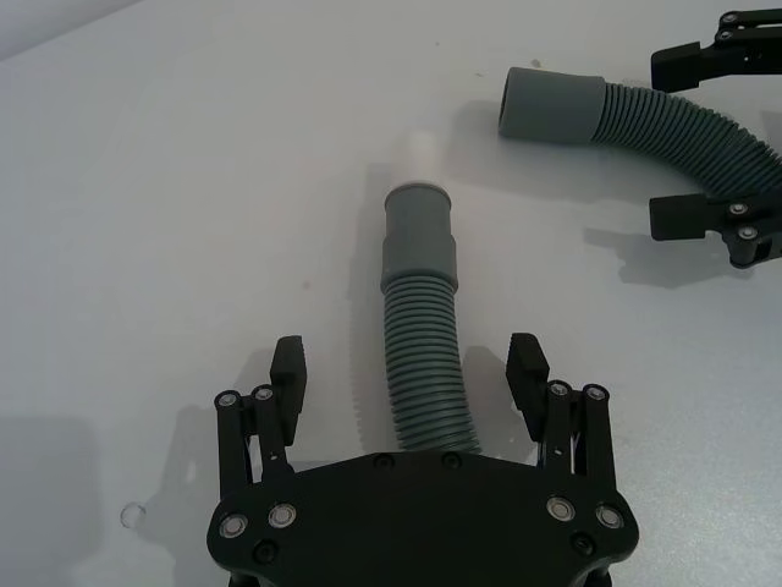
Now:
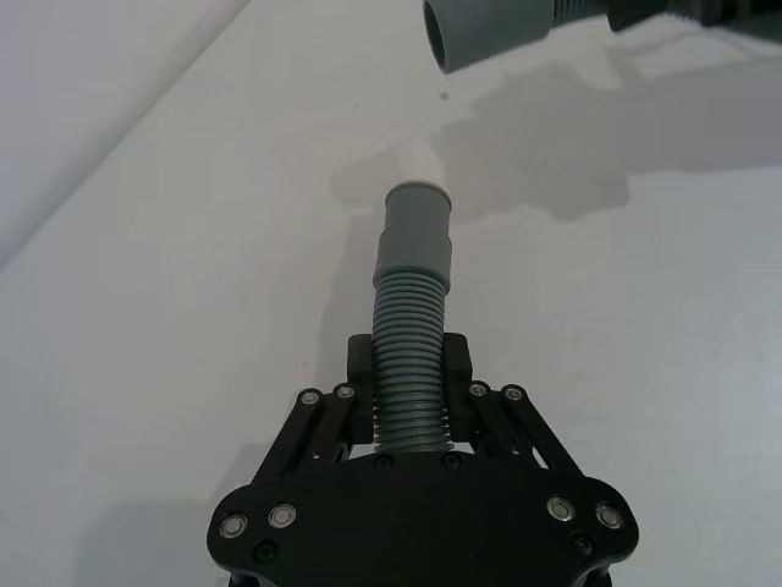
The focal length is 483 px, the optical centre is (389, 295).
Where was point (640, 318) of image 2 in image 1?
[708, 340]
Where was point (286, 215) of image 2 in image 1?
[350, 126]
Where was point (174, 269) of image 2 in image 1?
[210, 144]
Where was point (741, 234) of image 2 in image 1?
out of view
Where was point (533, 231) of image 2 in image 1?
[610, 221]
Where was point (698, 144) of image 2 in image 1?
out of view
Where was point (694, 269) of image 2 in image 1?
[770, 307]
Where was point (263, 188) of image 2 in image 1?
[330, 92]
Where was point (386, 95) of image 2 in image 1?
[482, 44]
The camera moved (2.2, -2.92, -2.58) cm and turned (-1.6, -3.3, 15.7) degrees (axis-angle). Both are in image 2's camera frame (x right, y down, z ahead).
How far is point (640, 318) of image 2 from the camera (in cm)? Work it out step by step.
Same point in image 1: (708, 340)
Lens distortion: small
Corrected for the turn = (708, 340) rotated by (1.6, 3.3, -15.7) degrees = (748, 233)
Disparity in x = 748 - 640 = 108 px
Pixels from centre = 748 - 389 = 359 px
Depth = (focal length * move right - pixels from centre * move ahead) / disparity = (483 * 2.2 - 359 * (-2.58)) / 108 = (1062.6 - (-926.22)) / 108 = 1988.82 / 108 = 18.4 cm
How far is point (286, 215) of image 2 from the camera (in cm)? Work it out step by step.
Same point in image 1: (350, 126)
Lens distortion: small
Corrected for the turn = (350, 126) rotated by (1.6, 3.3, -15.7) degrees = (331, 125)
Disparity in y = 125 - 215 = -90 px
Pixels from centre = 125 - 295 = -170 px
Depth = (focal length * move down - pixels from centre * move ahead) / disparity = (483 * (-2.92) - (-170) * (-2.58)) / (-90) = (-1410.36 - 438.6) / (-90) = -1848.96 / (-90) = 20.5 cm
